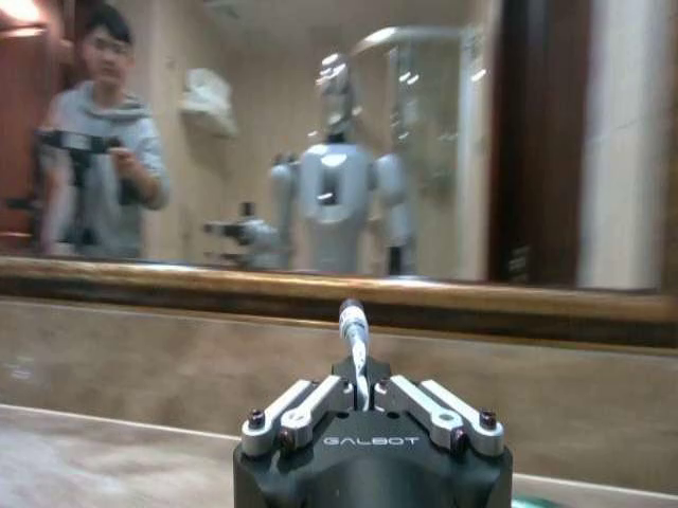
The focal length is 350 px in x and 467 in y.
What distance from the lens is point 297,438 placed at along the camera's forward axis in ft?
0.40
